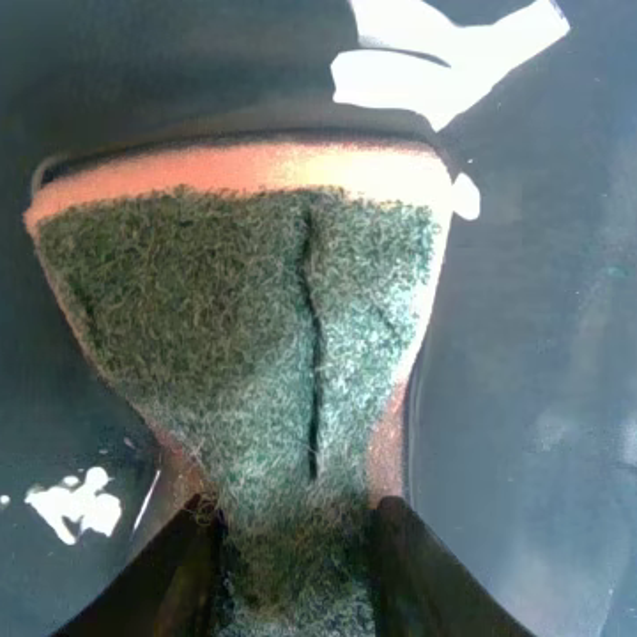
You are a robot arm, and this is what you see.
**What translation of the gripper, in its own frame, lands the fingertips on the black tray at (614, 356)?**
0.058 metres right, 0.021 metres up, 0.020 metres forward

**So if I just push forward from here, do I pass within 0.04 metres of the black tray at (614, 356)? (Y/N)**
N

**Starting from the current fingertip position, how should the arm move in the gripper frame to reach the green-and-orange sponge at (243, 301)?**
0.006 metres left, 0.043 metres up, 0.007 metres back

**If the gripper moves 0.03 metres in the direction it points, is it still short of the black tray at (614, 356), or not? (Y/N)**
N

